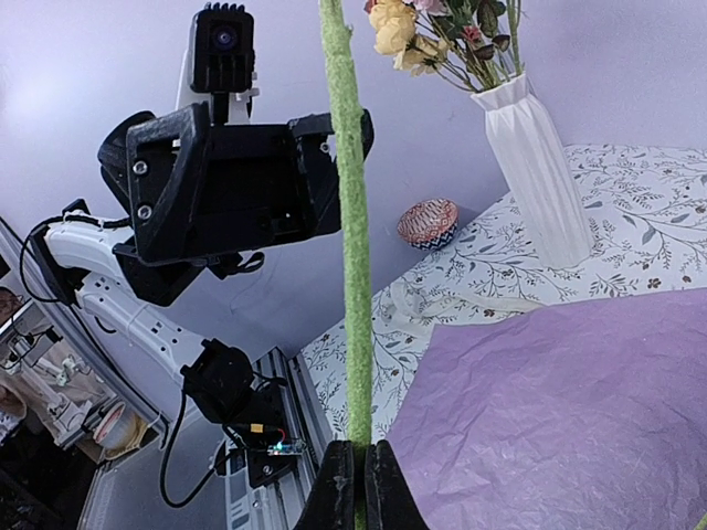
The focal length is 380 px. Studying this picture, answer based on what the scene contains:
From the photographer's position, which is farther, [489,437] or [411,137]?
[411,137]

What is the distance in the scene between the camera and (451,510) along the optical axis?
0.26 metres

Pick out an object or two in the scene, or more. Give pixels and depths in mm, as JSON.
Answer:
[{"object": "ribbed white vase", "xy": [536, 165], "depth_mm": 367}]

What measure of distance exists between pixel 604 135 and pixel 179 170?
2.514ft

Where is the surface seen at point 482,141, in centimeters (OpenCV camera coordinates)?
(26.4, -25.2, 72.4)

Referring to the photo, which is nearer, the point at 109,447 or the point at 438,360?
the point at 438,360

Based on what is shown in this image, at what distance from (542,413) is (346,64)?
31.9 centimetres

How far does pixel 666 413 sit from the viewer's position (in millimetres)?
209

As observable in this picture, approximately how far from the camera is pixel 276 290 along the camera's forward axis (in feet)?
2.23

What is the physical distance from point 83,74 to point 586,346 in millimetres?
823

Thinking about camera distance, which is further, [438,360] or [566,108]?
[566,108]

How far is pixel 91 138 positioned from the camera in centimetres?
51.2

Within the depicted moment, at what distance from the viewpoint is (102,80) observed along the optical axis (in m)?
0.49

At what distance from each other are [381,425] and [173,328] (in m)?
0.28

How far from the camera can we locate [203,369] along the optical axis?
1.376 ft

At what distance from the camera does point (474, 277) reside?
0.53 meters

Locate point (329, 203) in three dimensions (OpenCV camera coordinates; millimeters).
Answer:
(-12, -29, 182)

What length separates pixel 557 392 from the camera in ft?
0.97
